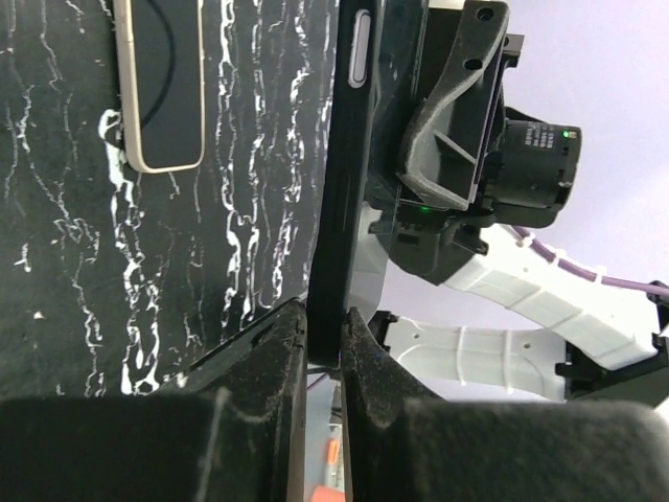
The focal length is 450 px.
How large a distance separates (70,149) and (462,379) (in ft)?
1.392

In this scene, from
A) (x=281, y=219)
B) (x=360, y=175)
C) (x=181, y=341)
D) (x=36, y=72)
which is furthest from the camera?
(x=281, y=219)

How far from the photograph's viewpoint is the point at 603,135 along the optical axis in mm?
682

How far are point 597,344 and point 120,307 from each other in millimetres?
385

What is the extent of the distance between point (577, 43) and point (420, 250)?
0.530m

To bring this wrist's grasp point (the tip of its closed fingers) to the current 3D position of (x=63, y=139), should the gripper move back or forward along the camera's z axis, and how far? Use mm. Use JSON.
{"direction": "forward", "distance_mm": 106}

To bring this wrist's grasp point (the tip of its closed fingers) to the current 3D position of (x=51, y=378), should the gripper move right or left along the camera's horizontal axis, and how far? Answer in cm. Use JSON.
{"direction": "left", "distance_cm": 16.7}

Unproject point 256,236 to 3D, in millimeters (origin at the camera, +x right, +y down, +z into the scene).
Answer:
(-85, -15, 494)

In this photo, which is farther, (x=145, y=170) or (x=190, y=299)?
(x=190, y=299)

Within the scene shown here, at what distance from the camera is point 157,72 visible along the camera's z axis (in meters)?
0.304

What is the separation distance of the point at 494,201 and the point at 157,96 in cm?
24.4

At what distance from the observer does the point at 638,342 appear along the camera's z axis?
37.0 cm

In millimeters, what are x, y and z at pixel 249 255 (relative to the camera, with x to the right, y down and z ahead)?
(-91, 5, 486)

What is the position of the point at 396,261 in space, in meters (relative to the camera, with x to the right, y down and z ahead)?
(0.049, 0.009, 0.358)

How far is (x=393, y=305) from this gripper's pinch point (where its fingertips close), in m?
0.720

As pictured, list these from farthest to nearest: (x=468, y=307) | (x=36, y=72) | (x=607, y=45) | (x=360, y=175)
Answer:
(x=468, y=307)
(x=607, y=45)
(x=36, y=72)
(x=360, y=175)

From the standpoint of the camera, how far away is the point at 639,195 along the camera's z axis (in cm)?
68.5

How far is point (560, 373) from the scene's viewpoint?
0.435 metres

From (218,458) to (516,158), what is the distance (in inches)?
11.59

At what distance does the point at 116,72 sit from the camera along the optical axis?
0.284 metres

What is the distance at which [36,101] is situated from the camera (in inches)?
9.31

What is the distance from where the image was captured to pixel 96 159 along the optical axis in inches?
10.97

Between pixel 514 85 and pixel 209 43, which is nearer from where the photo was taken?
pixel 209 43

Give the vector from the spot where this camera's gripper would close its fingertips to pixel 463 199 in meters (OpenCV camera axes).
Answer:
(0.064, -0.044, 0.064)

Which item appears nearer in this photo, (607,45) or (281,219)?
(281,219)

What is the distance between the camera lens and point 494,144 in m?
0.291

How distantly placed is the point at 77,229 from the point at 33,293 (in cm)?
4.5
